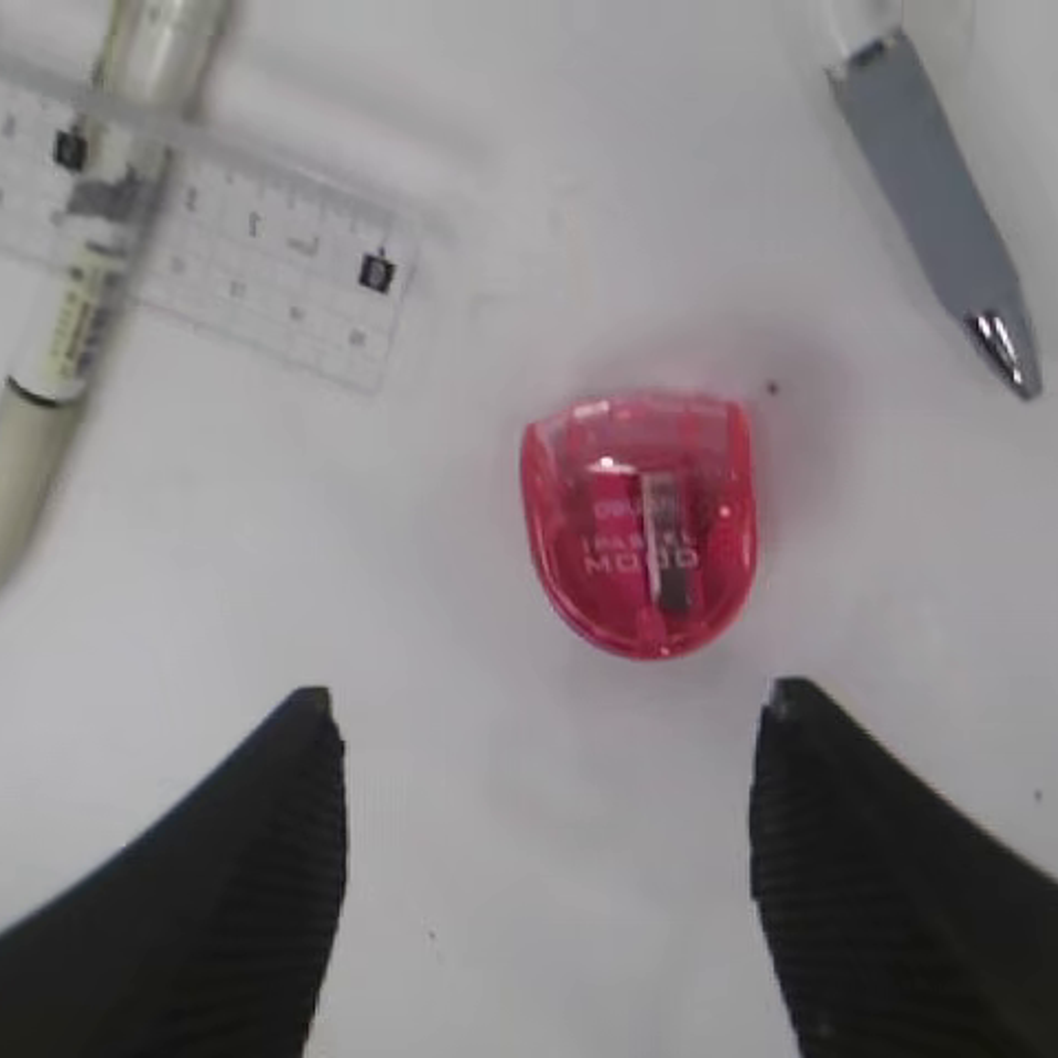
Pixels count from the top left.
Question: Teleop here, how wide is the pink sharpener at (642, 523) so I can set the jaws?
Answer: 3.6 cm.

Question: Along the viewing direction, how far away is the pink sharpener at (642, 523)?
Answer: 17.0 cm.

